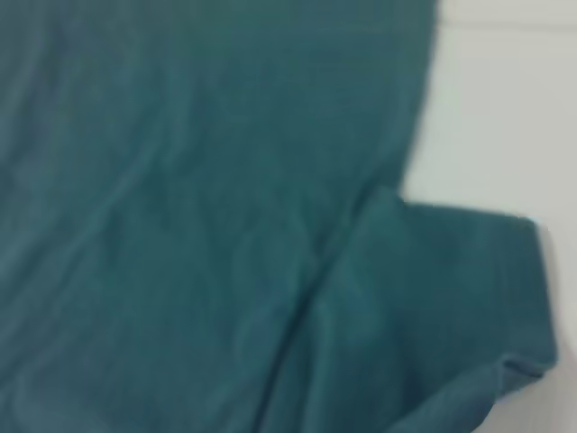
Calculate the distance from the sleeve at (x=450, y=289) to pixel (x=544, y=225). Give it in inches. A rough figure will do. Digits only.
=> 2
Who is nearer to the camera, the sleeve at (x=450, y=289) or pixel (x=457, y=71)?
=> sleeve at (x=450, y=289)
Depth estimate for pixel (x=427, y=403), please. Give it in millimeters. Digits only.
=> 232
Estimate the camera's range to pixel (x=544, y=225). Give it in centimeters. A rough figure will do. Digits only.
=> 27
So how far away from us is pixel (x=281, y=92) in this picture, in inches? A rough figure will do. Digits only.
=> 13
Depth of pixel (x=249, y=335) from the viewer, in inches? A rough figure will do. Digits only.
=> 10
